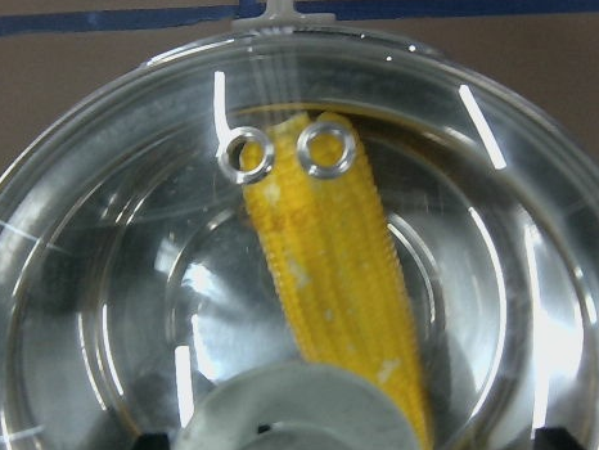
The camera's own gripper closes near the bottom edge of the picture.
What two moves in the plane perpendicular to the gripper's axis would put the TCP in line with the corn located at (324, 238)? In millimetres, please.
4 millimetres to the left; 48 millimetres up
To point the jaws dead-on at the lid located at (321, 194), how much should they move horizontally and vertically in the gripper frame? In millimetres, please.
6 millimetres to the left; 65 millimetres up
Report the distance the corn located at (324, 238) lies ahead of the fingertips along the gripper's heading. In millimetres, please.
69 millimetres
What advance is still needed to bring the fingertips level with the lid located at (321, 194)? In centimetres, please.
6.7 centimetres
